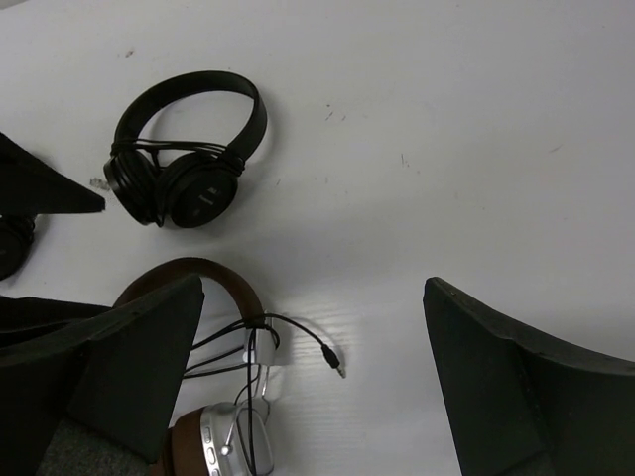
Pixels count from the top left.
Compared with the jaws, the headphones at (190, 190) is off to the left.
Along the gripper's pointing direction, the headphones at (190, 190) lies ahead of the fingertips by 149 millimeters.
